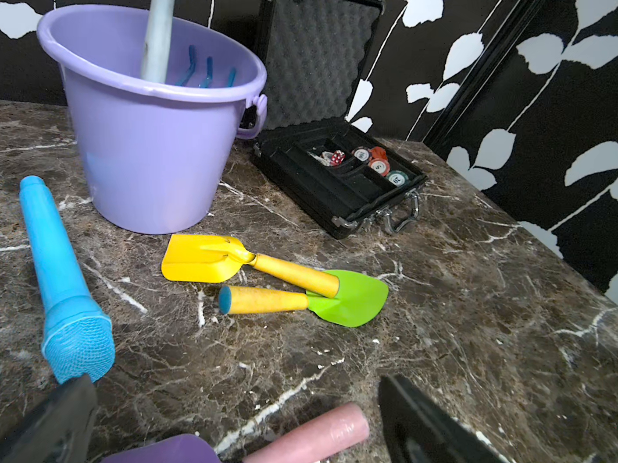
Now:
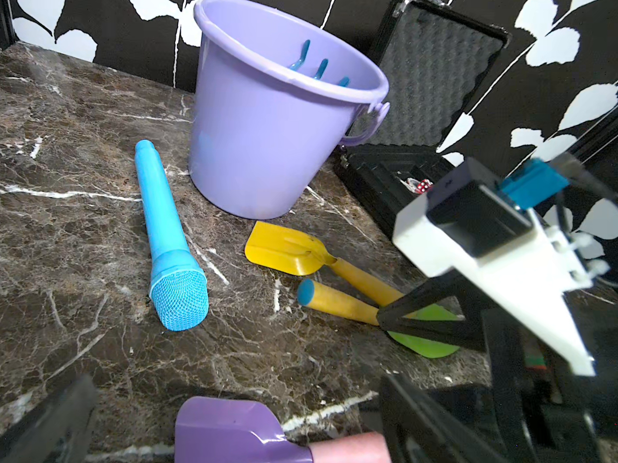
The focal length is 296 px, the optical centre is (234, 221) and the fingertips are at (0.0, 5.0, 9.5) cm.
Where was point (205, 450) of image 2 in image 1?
out of view
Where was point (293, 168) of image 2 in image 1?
[195, 176]
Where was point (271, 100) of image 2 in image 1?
[144, 115]
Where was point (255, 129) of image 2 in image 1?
[138, 146]
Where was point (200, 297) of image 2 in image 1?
[97, 346]
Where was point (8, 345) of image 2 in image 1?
out of view
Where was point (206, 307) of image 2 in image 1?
[116, 349]
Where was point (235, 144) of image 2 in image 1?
[125, 164]
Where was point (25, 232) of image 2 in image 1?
out of view
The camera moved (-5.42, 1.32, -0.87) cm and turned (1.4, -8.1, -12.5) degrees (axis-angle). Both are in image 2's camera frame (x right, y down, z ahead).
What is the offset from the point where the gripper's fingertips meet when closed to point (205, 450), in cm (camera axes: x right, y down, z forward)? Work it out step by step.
In image 1: out of view, so can't triangulate
Depth by eye ≈ 19.5 cm
Right of the camera ≈ -1.9 cm
Down from the camera ≈ 14.2 cm
From the fingertips = (right, down, depth) - fingertips = (-1.9, 14.2, 19.5) - (0.0, 5.0, 9.5) = (-1.9, 9.2, 10.0) cm
Between the fingers? no
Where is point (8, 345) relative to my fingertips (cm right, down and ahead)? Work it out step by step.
In image 1: out of view, so can't triangulate
Depth by eye ≈ 21.1 cm
Right of the camera ≈ -16.1 cm
Down from the camera ≈ 8.3 cm
From the fingertips = (right, down, depth) - fingertips = (-16.1, 8.3, 21.1) - (0.0, 5.0, 9.5) = (-16.1, 3.3, 11.6) cm
Between the fingers? no
